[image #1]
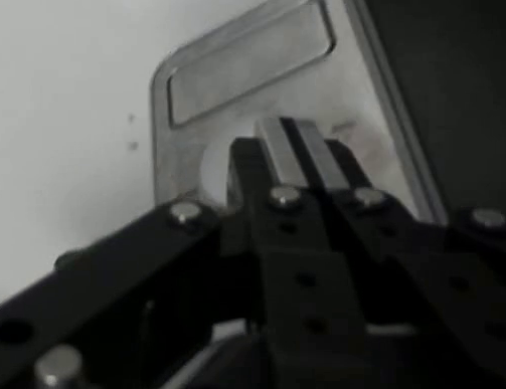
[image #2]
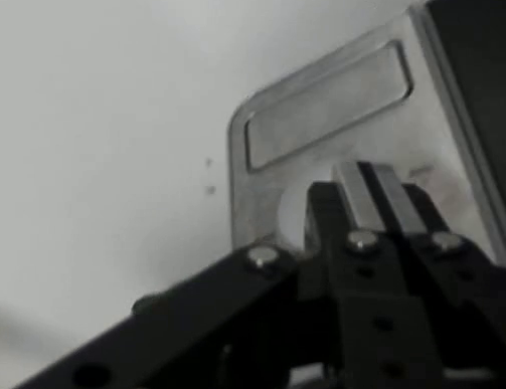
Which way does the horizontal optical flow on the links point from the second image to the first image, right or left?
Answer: left
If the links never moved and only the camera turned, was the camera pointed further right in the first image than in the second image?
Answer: yes
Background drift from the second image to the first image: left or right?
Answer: left
